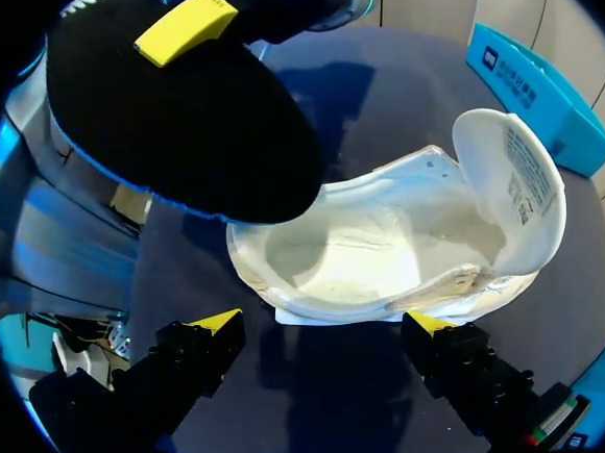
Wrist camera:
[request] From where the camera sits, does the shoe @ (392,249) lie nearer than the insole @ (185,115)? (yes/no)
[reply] No
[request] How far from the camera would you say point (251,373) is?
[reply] About 17.3 cm
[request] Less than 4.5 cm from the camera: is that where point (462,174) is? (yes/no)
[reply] No
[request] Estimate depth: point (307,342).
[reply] About 17.8 cm
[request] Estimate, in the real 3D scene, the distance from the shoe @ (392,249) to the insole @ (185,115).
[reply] About 17.7 cm
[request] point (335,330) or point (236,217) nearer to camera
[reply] Point (236,217)
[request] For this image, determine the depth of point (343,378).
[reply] About 15.9 cm
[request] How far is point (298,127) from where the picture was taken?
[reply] About 9.1 cm
